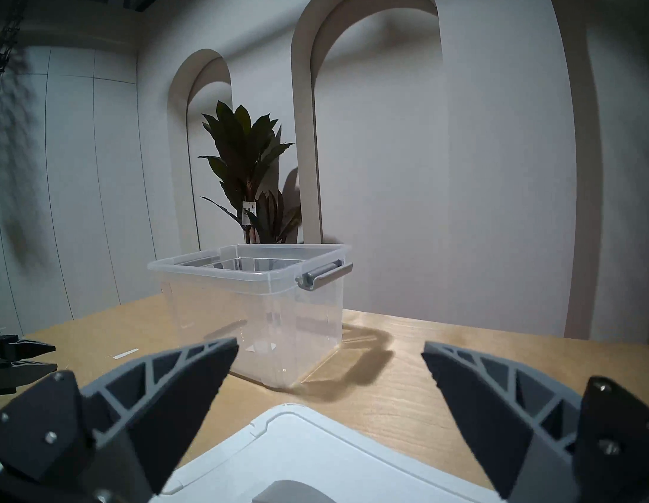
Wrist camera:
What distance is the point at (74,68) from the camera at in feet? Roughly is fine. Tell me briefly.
Its depth is about 6 ft.
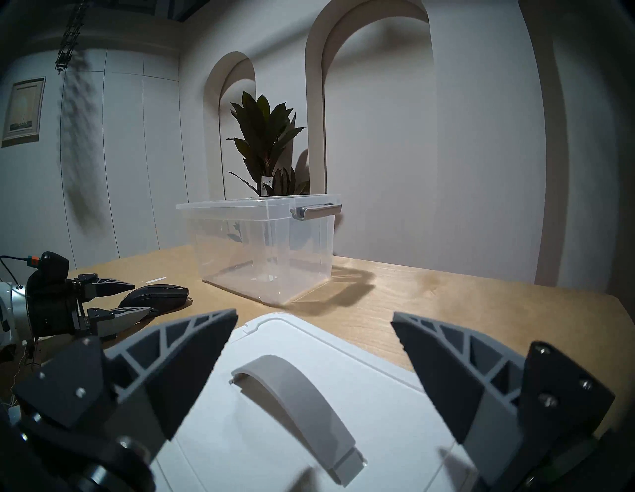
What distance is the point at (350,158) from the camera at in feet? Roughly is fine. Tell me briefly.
Its depth is about 5 ft.
